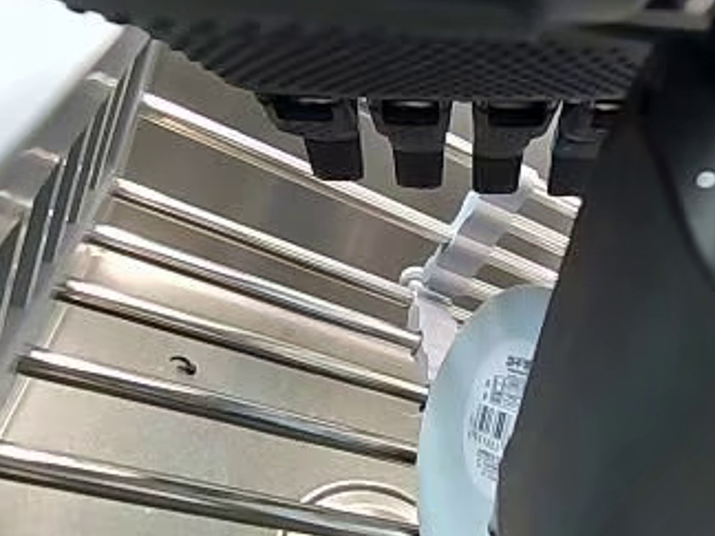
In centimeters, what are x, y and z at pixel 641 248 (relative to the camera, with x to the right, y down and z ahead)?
(2.0, -0.1, 4.4)

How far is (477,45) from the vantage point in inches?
2.48

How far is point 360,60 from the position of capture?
0.071 metres

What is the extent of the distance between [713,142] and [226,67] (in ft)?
0.178

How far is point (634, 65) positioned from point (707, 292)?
3.2 centimetres

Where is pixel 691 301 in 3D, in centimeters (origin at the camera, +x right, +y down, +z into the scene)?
(2.2, 0.2, 4.1)

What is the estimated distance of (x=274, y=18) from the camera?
5.7 centimetres

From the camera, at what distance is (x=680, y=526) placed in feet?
0.152

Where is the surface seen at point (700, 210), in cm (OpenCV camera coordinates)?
(2.2, -0.4, 4.0)

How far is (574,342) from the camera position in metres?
0.052

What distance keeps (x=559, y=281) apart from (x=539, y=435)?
0.014 m

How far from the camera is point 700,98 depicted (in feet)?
0.136

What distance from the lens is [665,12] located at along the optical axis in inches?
1.87

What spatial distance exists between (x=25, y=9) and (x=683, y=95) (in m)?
0.157

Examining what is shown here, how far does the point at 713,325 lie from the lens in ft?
0.133

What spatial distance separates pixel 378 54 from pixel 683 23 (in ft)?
0.101

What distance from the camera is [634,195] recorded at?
0.148ft
